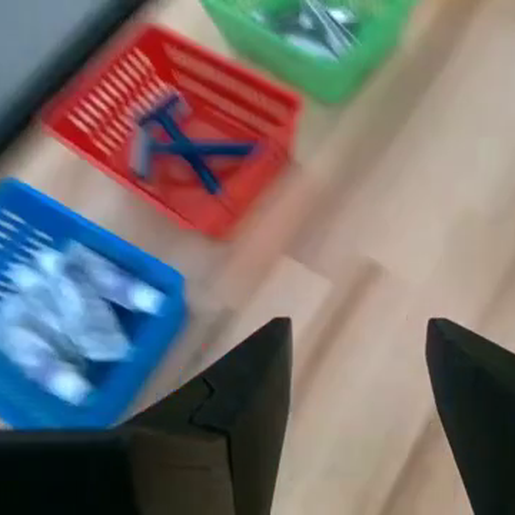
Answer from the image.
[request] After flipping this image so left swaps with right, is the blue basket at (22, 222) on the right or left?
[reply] right
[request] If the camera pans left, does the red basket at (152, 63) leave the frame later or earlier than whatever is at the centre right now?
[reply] later
